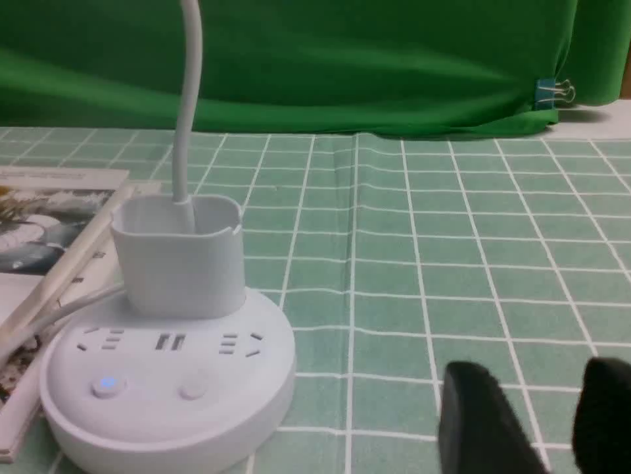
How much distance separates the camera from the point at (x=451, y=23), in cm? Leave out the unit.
61.6

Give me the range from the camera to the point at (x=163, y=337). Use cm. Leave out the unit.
32.9

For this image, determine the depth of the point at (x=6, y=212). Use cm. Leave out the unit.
44.2

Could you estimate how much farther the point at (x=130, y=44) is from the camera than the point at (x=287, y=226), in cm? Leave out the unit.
17.8

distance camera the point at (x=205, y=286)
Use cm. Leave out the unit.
32.9

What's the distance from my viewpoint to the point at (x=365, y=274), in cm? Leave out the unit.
43.2

